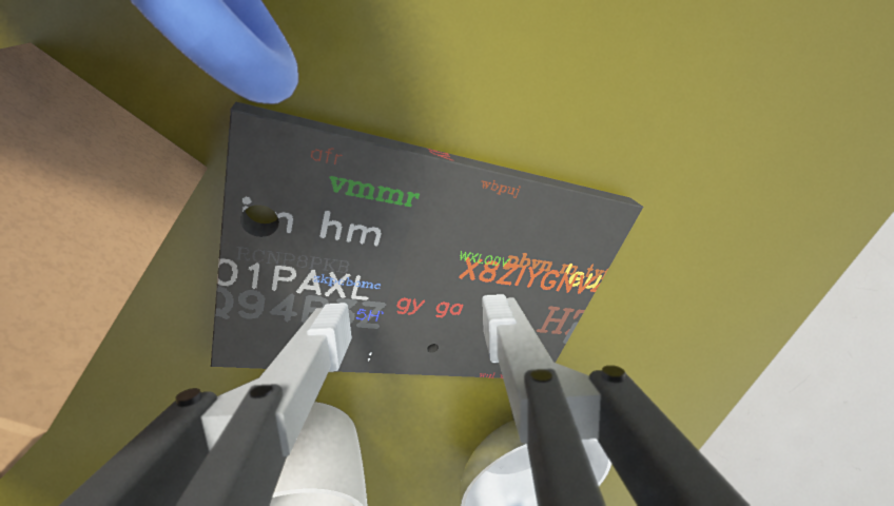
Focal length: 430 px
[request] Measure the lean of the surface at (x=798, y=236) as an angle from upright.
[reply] 90 degrees
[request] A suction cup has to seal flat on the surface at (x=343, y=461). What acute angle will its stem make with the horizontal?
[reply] 1 degree
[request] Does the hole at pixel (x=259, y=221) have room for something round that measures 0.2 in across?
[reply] yep
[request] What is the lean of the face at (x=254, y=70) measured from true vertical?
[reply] 43 degrees
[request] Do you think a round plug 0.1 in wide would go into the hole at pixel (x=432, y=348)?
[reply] yep
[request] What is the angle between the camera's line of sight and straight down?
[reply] 35 degrees
